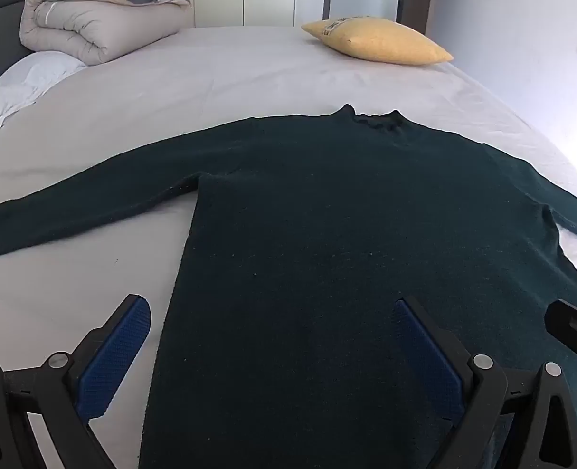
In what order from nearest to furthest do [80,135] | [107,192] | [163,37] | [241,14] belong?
[107,192] < [80,135] < [163,37] < [241,14]

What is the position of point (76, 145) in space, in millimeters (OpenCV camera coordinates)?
(-432, -177, 470)

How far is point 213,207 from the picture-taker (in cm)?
34.2

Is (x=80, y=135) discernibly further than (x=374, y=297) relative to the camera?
Yes

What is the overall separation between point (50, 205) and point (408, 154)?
1.900ft

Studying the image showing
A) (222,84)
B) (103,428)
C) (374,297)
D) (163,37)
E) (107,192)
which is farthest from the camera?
(163,37)

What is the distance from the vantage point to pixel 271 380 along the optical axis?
213 millimetres

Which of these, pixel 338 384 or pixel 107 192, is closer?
pixel 338 384

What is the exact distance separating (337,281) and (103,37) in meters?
1.364

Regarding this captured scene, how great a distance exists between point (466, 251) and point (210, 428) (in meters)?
0.328

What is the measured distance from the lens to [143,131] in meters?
0.504

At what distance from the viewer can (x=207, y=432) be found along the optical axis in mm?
176

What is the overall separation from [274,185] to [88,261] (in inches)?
10.03

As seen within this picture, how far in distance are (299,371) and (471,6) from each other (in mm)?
2776

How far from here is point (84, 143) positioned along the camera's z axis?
1.557 feet

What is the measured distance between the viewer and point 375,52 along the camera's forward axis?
918 mm

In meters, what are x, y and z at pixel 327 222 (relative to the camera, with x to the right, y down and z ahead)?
(0.046, -0.014, 0.342)

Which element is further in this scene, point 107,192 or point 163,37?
point 163,37

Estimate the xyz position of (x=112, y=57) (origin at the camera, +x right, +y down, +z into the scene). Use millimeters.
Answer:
(-766, -770, 951)

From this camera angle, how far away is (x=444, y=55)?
3.177 ft

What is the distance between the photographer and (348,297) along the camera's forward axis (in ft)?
0.896

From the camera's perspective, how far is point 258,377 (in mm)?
214

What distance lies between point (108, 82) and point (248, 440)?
1.047 metres
